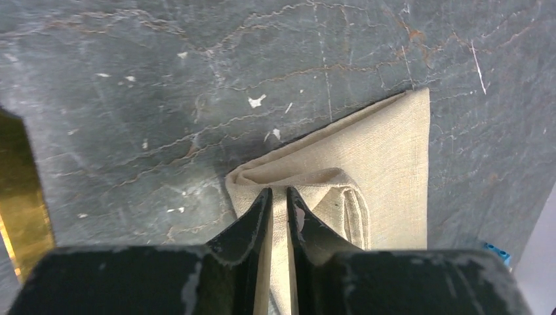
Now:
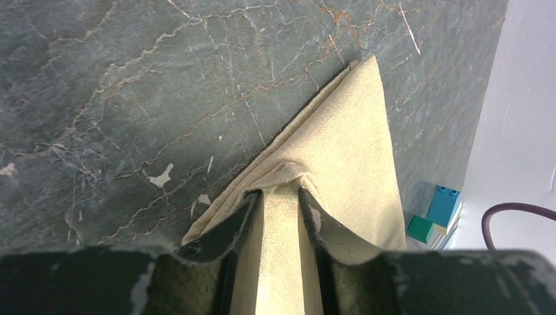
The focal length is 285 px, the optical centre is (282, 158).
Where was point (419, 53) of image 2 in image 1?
[484, 92]
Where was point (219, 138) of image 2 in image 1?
[301, 91]
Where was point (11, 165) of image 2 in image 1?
[185, 53]
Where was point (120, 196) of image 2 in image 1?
[229, 102]
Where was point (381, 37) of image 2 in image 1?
[448, 64]
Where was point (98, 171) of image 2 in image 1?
[223, 78]
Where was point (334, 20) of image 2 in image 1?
[408, 35]
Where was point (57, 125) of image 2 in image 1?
[214, 39]
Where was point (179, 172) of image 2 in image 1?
[267, 103]
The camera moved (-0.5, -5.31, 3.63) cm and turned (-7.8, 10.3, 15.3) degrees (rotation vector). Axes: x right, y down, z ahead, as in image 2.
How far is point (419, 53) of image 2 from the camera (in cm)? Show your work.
Match in image 1: (484, 92)
Lens distortion: small
Corrected for the turn = (484, 92) rotated by (7.8, -10.3, -15.3) degrees = (396, 16)
Shift in y = 16 - 53 = -37 px
Pixels from centre = 16 - 158 = -142 px
Depth = (focal length * move down - pixels from centre * move ahead) / shift = (285 * (-5.31) - (-142) * 3.63) / (-37) = (-1513.35 - (-515.46)) / (-37) = -997.89 / (-37) = 27.0 cm
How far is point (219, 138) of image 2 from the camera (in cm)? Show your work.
Match in image 1: (301, 91)
Lens distortion: small
Corrected for the turn = (301, 91) rotated by (7.8, -10.3, -15.3) degrees = (225, 52)
Shift in y = 52 - 138 = -86 px
Pixels from centre = 52 - 158 = -106 px
Depth = (focal length * move down - pixels from centre * move ahead) / shift = (285 * (-5.31) - (-106) * 3.63) / (-86) = (-1513.35 - (-384.78)) / (-86) = -1128.57 / (-86) = 13.1 cm
